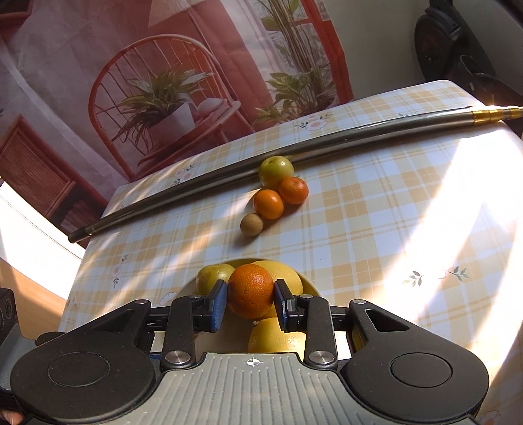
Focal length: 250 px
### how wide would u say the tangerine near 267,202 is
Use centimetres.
4 centimetres wide.

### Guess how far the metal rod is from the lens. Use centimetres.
Roughly 24 centimetres.

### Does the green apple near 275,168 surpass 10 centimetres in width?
No

